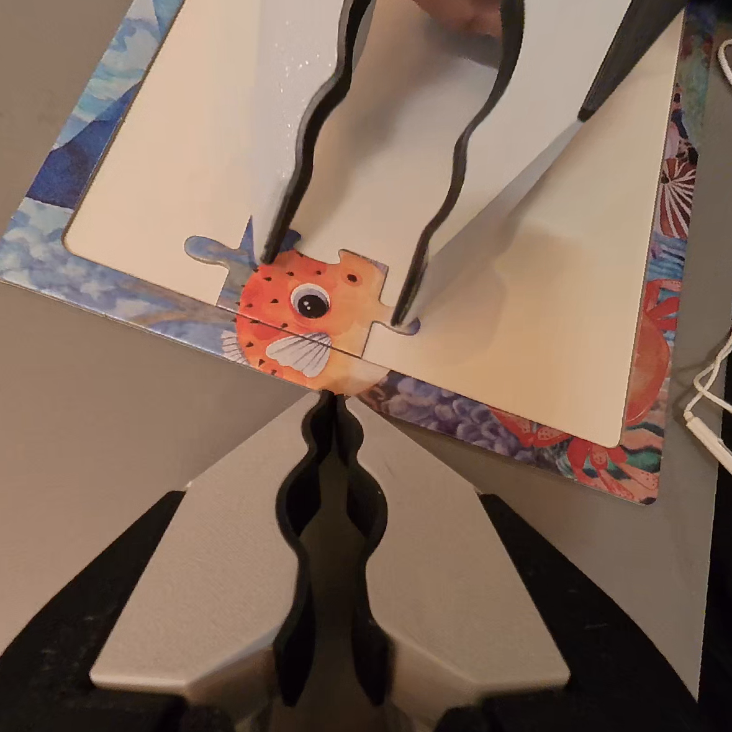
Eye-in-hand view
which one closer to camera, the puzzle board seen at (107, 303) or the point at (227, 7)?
the puzzle board seen at (107, 303)
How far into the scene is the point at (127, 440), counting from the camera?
5 inches
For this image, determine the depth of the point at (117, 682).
2 inches
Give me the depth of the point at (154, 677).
2 inches
